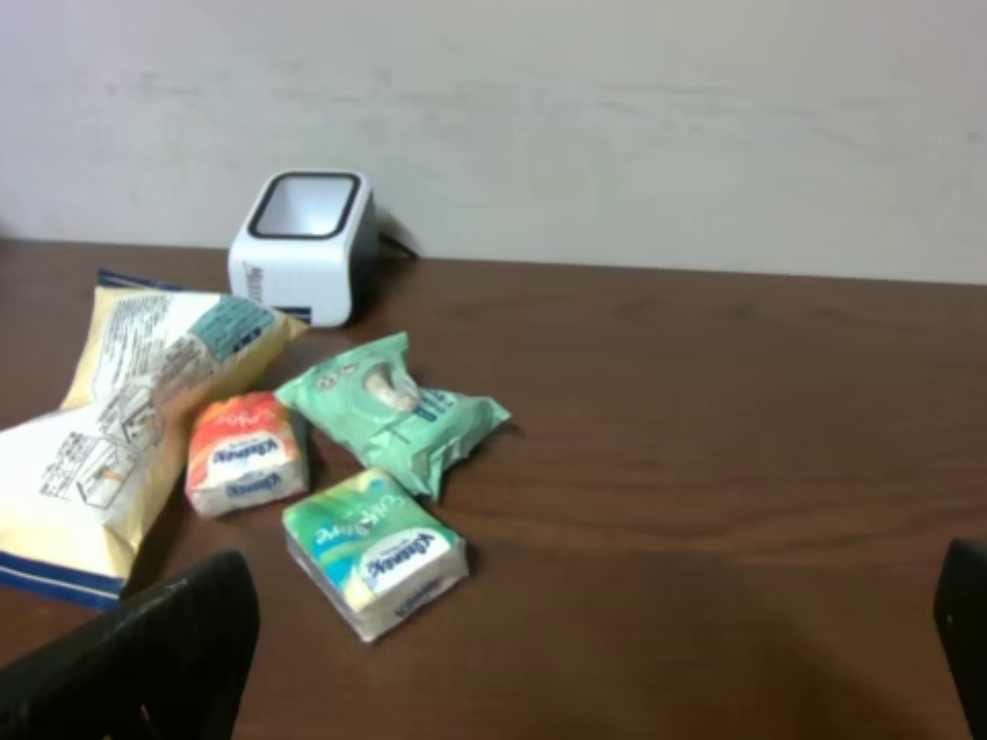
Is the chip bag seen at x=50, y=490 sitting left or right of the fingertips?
Left

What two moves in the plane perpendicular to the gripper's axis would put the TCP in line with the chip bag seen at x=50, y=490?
Left by 0.231 meters, then down by 0.095 meters

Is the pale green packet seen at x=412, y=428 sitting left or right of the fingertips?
Left

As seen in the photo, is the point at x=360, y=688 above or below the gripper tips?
Below

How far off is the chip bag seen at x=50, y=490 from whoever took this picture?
0.283 meters

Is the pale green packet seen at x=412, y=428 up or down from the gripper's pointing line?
Down

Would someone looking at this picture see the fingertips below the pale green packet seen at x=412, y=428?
Yes

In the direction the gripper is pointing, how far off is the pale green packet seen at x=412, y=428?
0.222 meters

